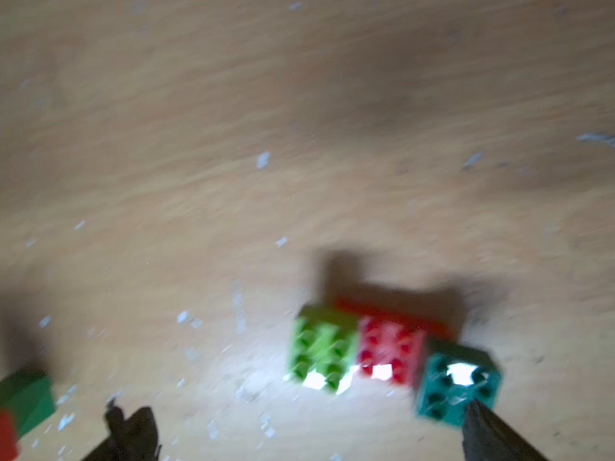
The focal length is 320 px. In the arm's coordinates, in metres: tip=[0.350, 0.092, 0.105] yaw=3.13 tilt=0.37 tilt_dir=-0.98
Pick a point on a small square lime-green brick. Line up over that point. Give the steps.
Small square lime-green brick: at (326, 329)
Spot straight below the gripper: (329, 338)
Gap right in the picture ≈ -0.001 m
Gap up in the picture ≈ 0.004 m
Picture right, in the arm's axes = (cos(yaw), sin(yaw)) = (cos(3.13), sin(3.13)) = (-1.000, 0.012)
Picture up, in the arm's axes = (-sin(yaw), cos(yaw)) = (-0.012, -1.000)
Move = gap right × picture right + gap up × picture up = -0.001 × (-1.000, 0.012) + 0.004 × (-0.012, -1.000) = (0.001, -0.004) m
Target = tip + move = (0.350, 0.092) + (0.001, -0.004) = (0.351, 0.088) m
Distance to move = √(0.001² + (-0.004)²) = 0.004 m
Lined up before moving (within 0.02 m)? 0.004 < 0.02, so yes
